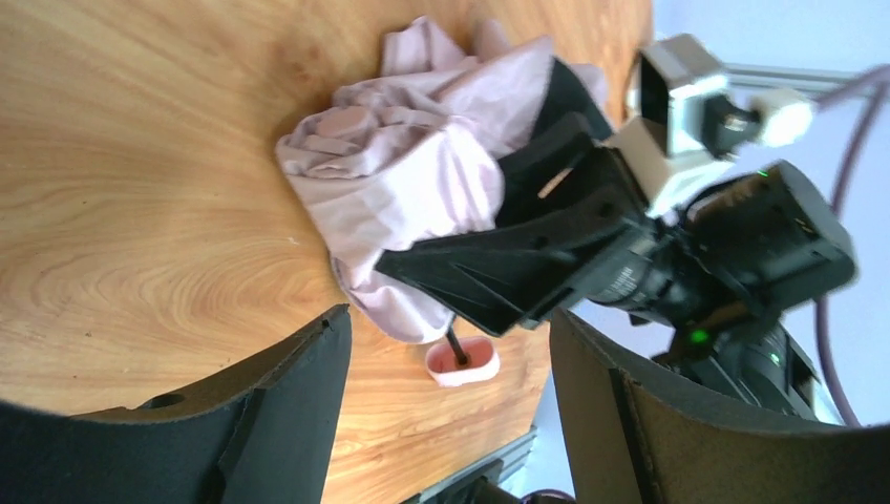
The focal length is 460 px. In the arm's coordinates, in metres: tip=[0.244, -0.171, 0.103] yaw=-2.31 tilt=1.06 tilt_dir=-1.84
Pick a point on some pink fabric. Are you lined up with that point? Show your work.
Pink fabric: pixel (387, 158)
Spot straight below the gripper: (252, 236)
Error right in the image ≈ 0.037 m
Error up in the image ≈ 0.034 m
Image right, in the arm's axes = (cos(yaw), sin(yaw)) = (cos(-2.31), sin(-2.31)) = (-0.674, -0.739)
Image up, in the arm's axes = (-sin(yaw), cos(yaw)) = (0.739, -0.674)
Move = error right · image right + error up · image up = 0.037 · (-0.674, -0.739) + 0.034 · (0.739, -0.674) = (0.000, -0.050) m
New position = tip + move = (0.244, -0.171) + (0.000, -0.050) = (0.244, -0.221) m
Length of the move = √(0.000² + (-0.050)²) = 0.050 m
Lined up (within 0.02 m)? 0.050 ≥ 0.02, so no
